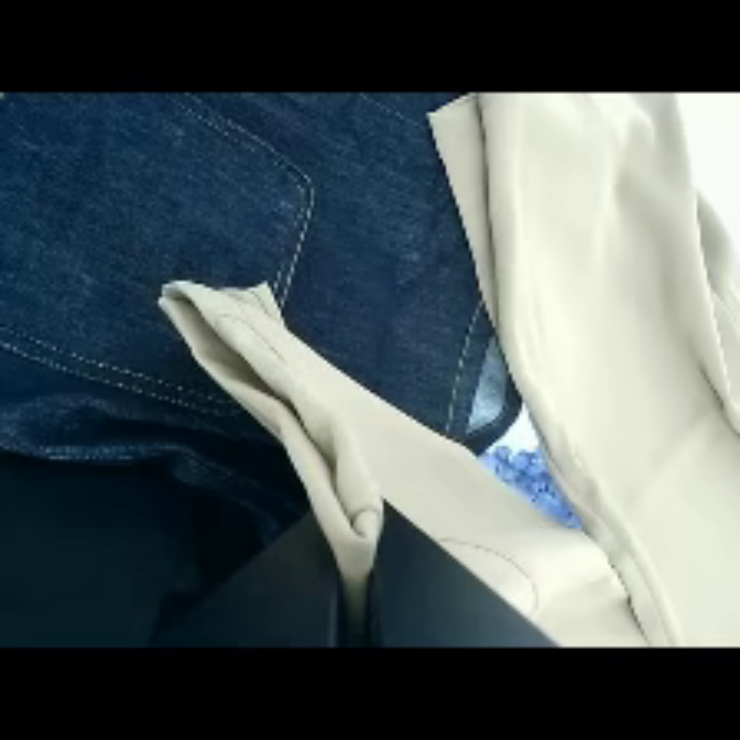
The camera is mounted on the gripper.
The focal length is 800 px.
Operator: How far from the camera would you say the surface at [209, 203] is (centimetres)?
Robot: ~34.4cm.
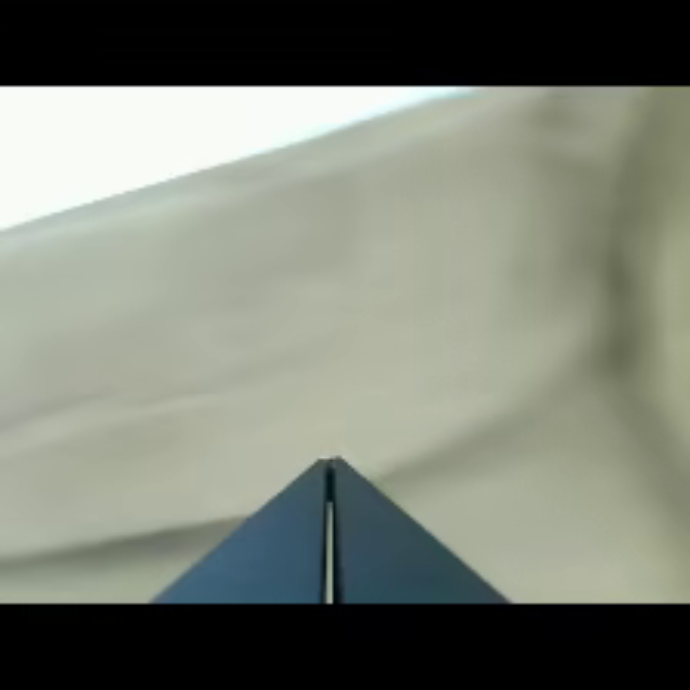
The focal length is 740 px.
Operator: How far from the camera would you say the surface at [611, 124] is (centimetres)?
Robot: ~35.2cm.
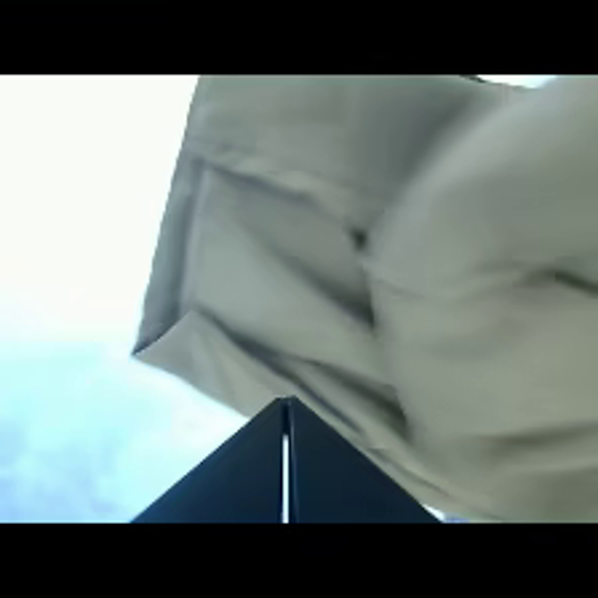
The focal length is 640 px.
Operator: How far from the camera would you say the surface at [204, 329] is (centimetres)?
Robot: ~35.4cm.
